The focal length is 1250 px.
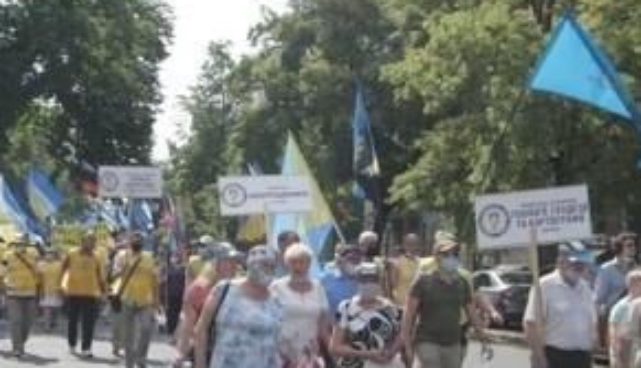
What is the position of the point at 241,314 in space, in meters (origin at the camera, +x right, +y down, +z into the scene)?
(-0.51, 0.84, 7.99)

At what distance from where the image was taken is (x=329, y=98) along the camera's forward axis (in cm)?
4923

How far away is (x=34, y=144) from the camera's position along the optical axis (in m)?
58.4

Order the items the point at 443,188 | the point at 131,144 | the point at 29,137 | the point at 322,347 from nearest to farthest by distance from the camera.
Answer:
the point at 322,347, the point at 443,188, the point at 131,144, the point at 29,137

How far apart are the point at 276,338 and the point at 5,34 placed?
35641mm

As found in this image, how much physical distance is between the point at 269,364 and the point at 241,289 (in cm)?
53

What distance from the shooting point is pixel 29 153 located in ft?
194

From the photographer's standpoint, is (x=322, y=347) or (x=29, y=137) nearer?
(x=322, y=347)

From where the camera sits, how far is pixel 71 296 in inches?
717

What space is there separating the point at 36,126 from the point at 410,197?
1871cm

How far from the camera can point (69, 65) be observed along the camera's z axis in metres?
42.1

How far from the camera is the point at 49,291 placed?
22.0 m

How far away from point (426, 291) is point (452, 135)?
25109 millimetres

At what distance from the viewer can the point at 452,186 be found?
35.6m

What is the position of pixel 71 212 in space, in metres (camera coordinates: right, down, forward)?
(-15.59, 1.81, 78.26)

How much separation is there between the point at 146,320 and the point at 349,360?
782cm

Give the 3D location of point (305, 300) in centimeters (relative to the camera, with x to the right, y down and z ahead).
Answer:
(-11, 83, 886)

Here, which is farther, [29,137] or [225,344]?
[29,137]

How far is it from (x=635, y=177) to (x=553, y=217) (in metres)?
22.2

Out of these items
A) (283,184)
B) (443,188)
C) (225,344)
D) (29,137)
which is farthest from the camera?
(29,137)

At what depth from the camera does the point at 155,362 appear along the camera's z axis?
57.8ft

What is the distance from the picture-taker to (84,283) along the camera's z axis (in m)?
18.1

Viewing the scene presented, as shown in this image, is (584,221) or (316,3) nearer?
(584,221)
